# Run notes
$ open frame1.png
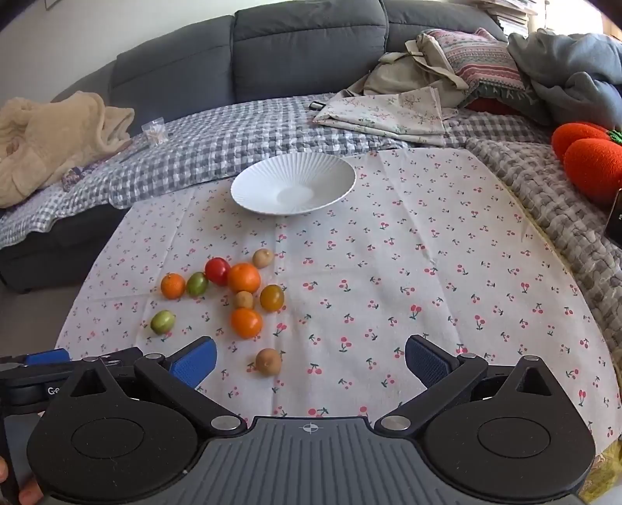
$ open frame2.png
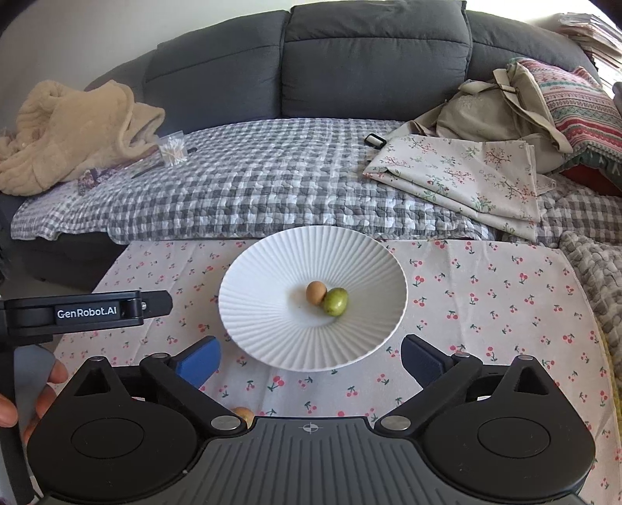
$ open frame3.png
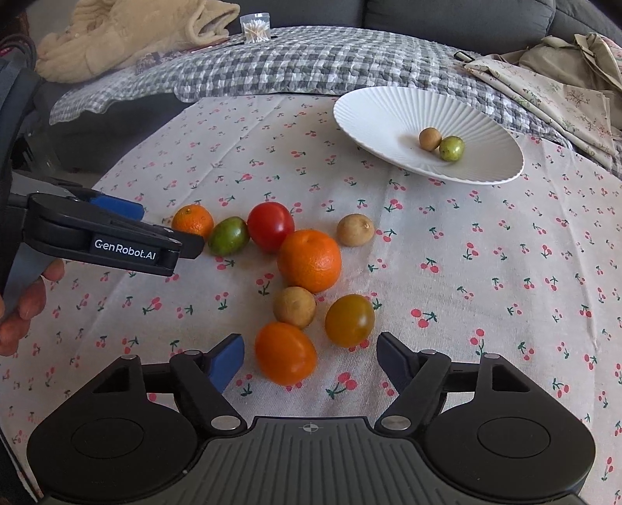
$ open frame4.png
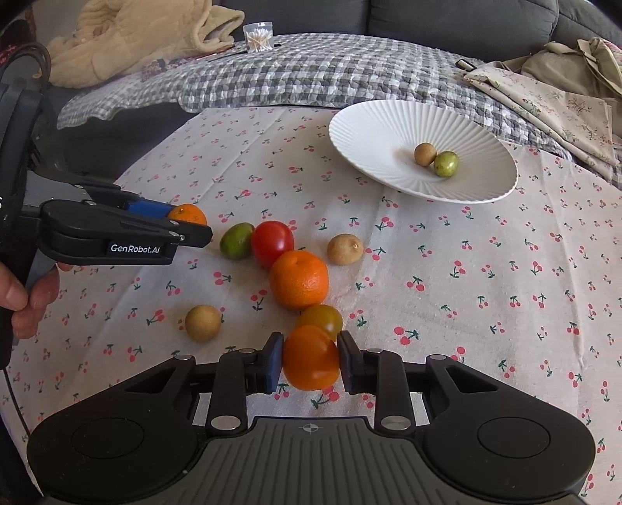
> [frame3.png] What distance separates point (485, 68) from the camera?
about 13 inches
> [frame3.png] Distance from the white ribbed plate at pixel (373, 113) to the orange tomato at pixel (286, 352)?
about 12 inches
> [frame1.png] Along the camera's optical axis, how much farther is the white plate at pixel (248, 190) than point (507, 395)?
about 17 inches
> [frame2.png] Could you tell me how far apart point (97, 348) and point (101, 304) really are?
about 12 inches
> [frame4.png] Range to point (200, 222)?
about 9 inches
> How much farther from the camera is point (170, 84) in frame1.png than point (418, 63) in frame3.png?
20 inches
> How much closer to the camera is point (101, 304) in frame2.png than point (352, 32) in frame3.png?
18 inches
